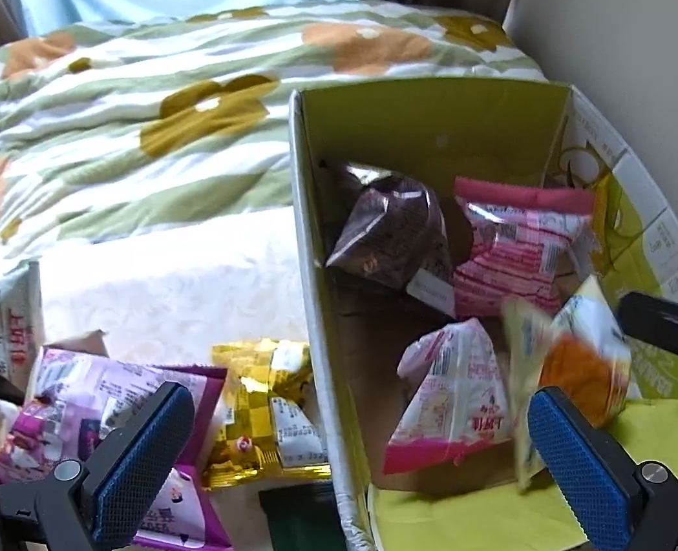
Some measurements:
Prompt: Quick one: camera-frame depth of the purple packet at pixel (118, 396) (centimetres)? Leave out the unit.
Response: 16.3

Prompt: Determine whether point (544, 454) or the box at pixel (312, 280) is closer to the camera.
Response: point (544, 454)

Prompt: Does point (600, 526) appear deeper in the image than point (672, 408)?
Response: No.

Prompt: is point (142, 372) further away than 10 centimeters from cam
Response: Yes.

